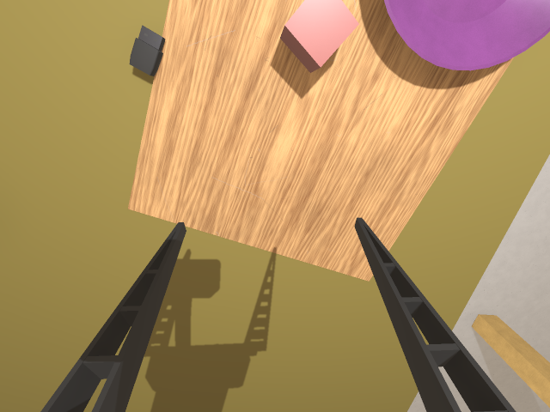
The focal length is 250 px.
Between the plug and the cube, the closer to the fingers is the cube.
To be in line with the spot at pixel (9, 183), the fingertips should slide 26 cm to the left.
Relative to my fingers, the spot at pixel (77, 314) is on my left.
The spot at pixel (227, 284) is positioned to the gripper's left.
